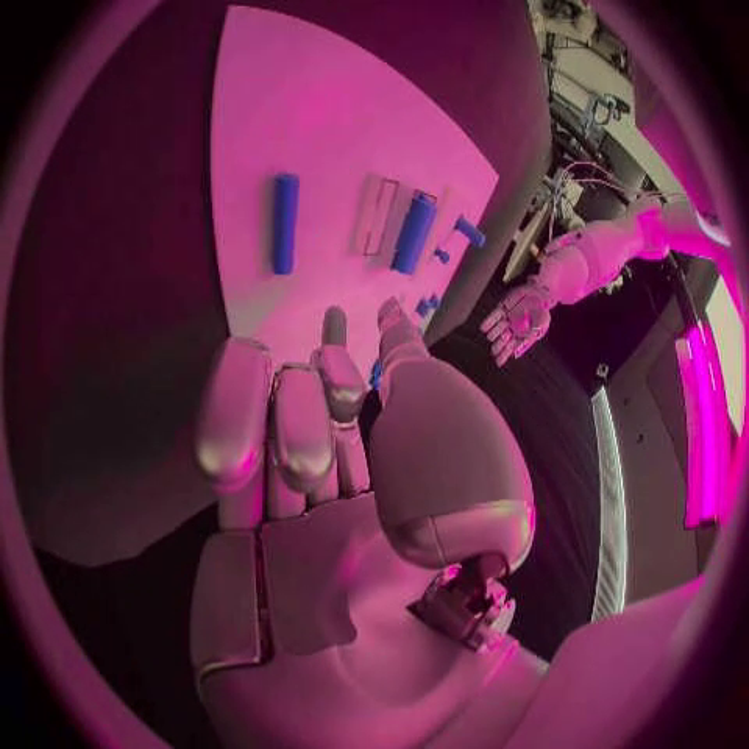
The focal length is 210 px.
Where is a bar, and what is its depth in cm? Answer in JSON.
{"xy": [286, 223], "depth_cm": 10.2}
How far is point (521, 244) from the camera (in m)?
1.256
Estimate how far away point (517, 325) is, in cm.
36.6
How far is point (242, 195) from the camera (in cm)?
8.6
